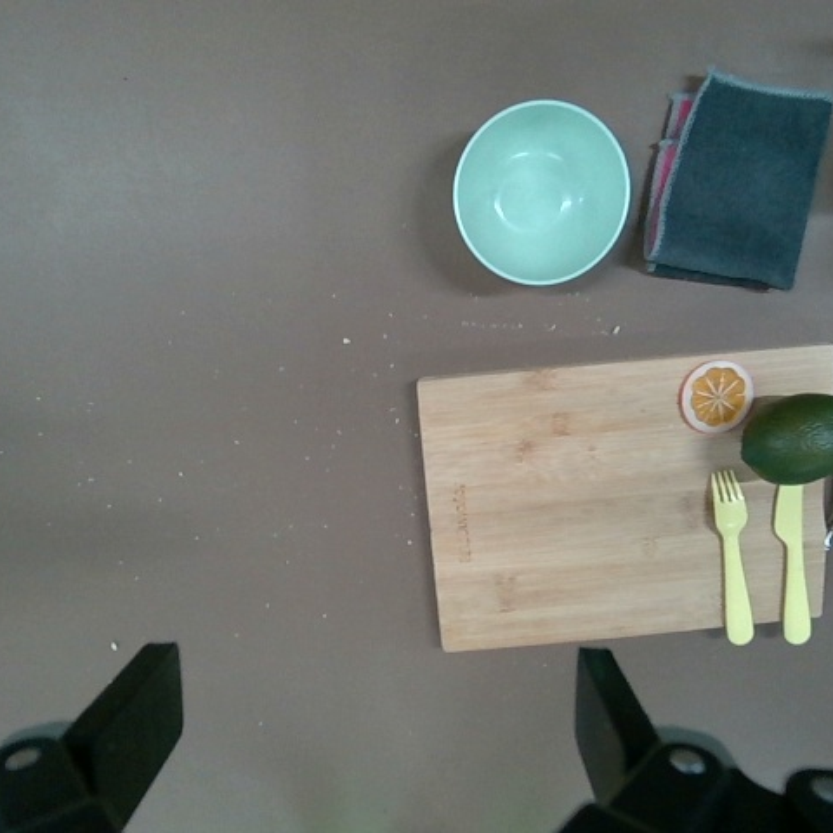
For the arm to point straight at the orange slice, its up/down shift in the gripper's own frame is 3.7 centimeters up.
Only counting the approach direction, the orange slice is forward of the fingertip plane by 36.5 centimeters.
The wooden cutting board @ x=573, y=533 lies ahead of the gripper tips, along the gripper axis, by 38.1 centimeters.
The left/right displacement of the wooden cutting board relative to the tool tip is 13.3 centimeters right.
